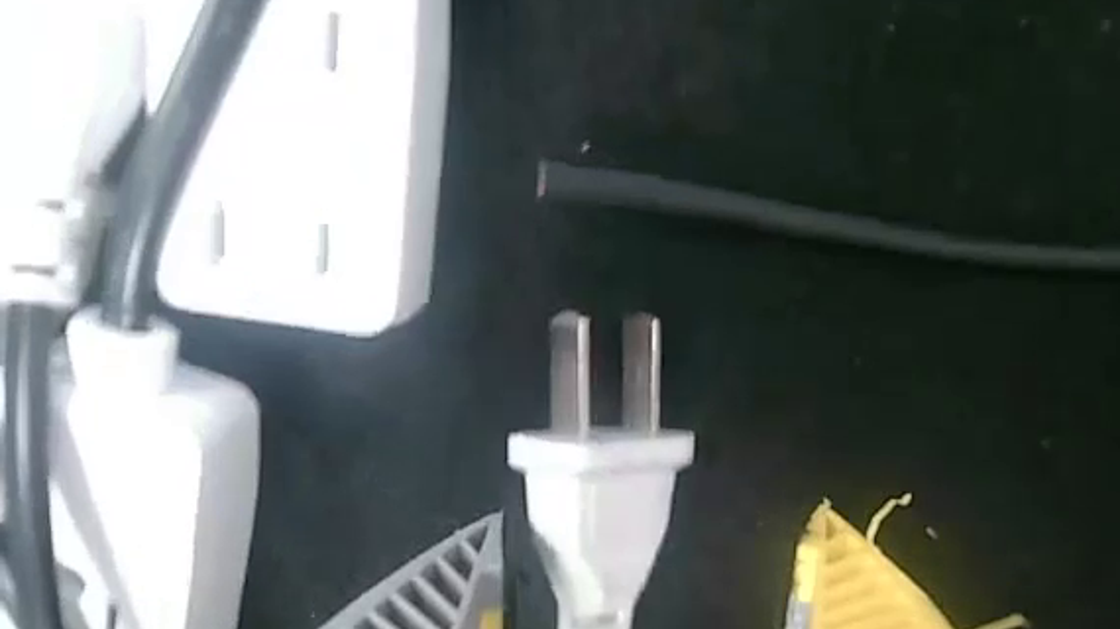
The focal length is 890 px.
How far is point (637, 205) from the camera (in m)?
0.123
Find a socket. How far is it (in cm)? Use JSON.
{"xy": [303, 227], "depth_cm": 10.3}
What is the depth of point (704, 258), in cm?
12.4
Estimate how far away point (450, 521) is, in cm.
13.5
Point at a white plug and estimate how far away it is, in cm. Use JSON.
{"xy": [596, 482], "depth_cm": 10.9}
